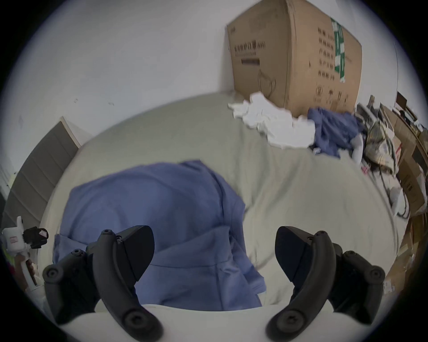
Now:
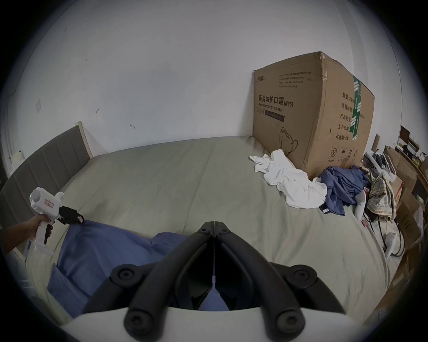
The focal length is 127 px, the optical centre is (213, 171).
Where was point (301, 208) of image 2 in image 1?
[286, 147]
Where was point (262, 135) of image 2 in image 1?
[243, 85]
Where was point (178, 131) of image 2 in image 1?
[156, 97]
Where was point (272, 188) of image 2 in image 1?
[252, 131]
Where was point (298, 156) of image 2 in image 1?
[279, 96]
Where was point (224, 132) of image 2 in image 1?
[204, 89]
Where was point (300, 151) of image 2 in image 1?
[280, 89]
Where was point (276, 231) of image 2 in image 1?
[256, 170]
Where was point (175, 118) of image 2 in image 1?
[152, 85]
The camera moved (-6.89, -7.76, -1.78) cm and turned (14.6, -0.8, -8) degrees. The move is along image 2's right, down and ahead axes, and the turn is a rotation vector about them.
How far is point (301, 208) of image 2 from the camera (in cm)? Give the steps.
Match in image 1: (286, 147)
Lens distortion: too large to triangulate
Depth ~ 32.4 cm
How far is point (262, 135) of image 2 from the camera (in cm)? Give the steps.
Match in image 1: (243, 85)
Lens distortion: too large to triangulate
Depth ~ 75.2 cm
